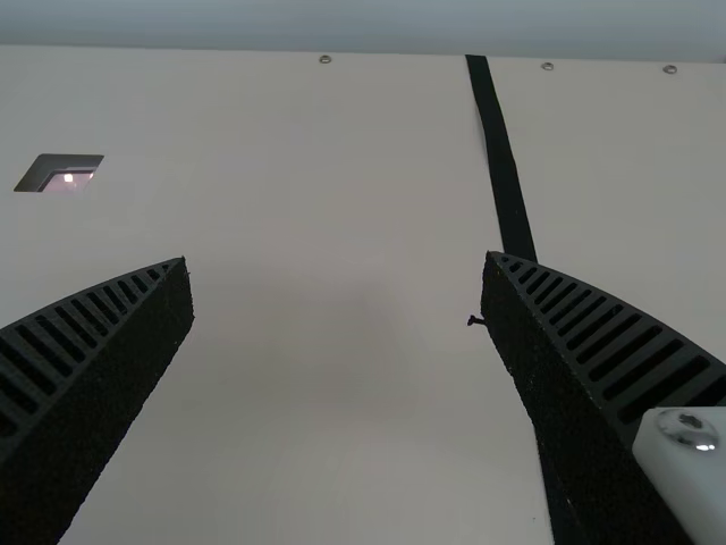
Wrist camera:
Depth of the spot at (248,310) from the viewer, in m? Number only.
0.314

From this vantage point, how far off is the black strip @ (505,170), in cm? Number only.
40.0

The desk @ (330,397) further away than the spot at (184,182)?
no

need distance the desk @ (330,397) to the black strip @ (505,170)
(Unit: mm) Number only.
256

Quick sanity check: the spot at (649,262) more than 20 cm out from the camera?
yes

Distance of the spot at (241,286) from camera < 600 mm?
yes

